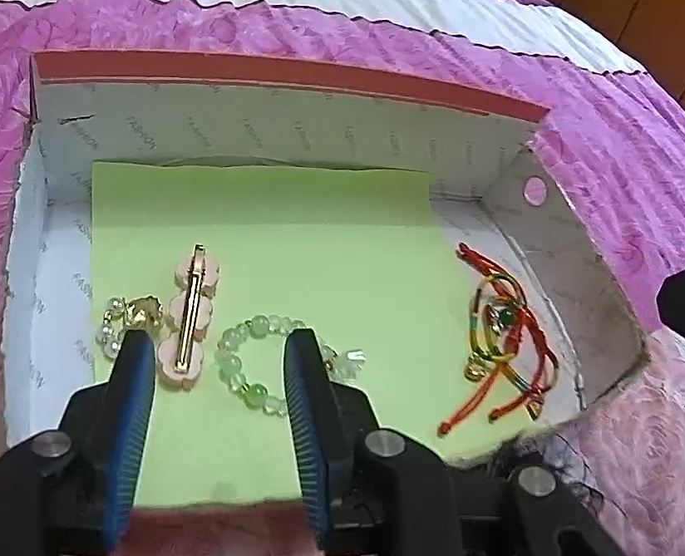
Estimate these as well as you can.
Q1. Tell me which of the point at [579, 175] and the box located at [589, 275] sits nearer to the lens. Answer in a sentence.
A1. Comparing the point at [579, 175] and the box located at [589, 275], the smaller distance from the camera belongs to the box located at [589, 275].

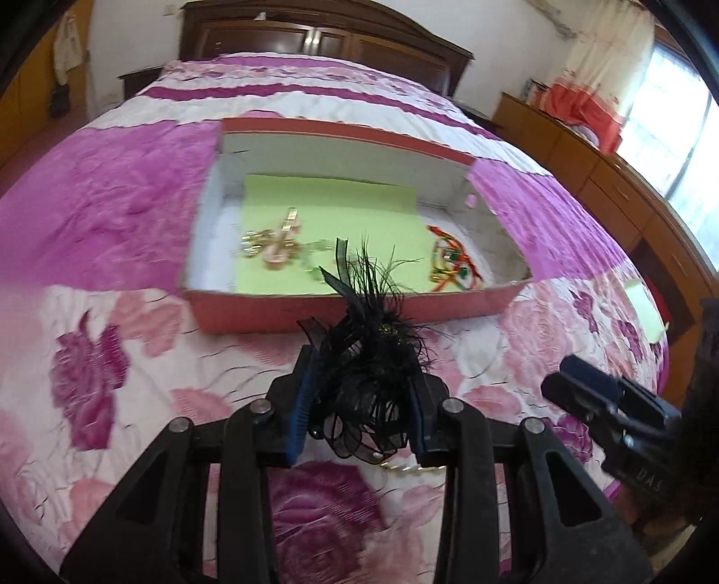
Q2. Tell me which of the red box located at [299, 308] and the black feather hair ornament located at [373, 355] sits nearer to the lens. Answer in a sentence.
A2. Comparing the red box located at [299, 308] and the black feather hair ornament located at [373, 355], the smaller distance from the camera belongs to the black feather hair ornament.

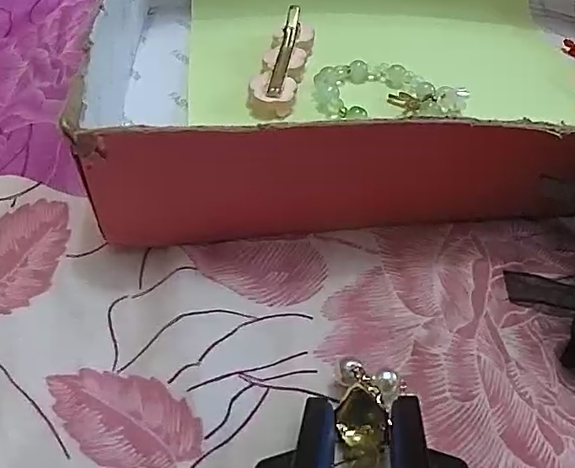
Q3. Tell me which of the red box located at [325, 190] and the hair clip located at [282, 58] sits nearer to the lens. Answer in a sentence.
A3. Comparing the red box located at [325, 190] and the hair clip located at [282, 58], the smaller distance from the camera belongs to the red box.

